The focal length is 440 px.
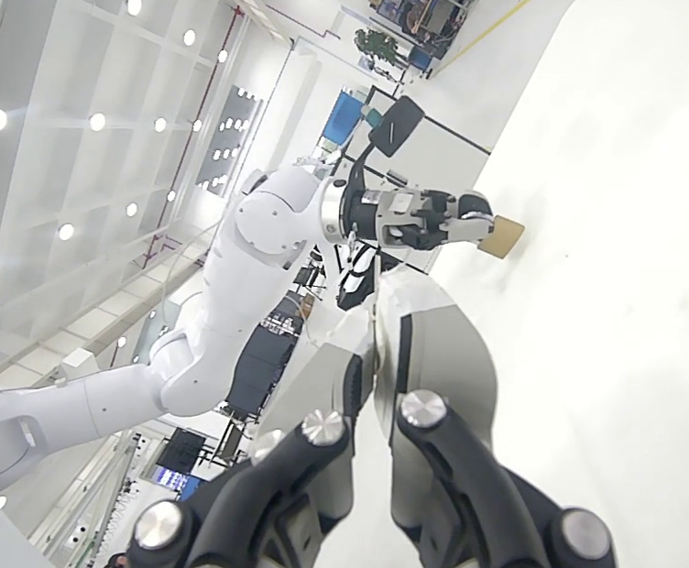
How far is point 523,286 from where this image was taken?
17.28 inches

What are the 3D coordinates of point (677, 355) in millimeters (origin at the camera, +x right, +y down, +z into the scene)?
(190, 40, 243)

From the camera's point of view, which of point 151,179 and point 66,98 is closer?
point 66,98

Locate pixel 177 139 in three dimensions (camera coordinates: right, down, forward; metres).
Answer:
(-2.376, -2.060, 6.266)

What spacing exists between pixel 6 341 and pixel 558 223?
580.3 centimetres

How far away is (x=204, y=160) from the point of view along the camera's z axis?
6492 millimetres

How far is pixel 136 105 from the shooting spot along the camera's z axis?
202.48 inches

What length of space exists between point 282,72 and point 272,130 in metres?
0.818

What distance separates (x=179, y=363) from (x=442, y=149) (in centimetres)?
217.9

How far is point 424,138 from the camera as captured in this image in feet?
7.949

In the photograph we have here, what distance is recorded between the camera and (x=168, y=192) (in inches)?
256.27

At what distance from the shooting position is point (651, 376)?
0.252 m

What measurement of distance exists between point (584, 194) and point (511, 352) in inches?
6.30

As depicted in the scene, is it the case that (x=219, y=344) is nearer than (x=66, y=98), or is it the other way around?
(x=219, y=344)

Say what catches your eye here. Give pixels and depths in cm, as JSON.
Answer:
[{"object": "lock", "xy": [508, 234], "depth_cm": 46.2}]

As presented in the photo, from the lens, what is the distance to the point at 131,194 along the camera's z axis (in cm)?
576.6

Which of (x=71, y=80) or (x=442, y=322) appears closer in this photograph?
(x=442, y=322)

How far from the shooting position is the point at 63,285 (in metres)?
5.181
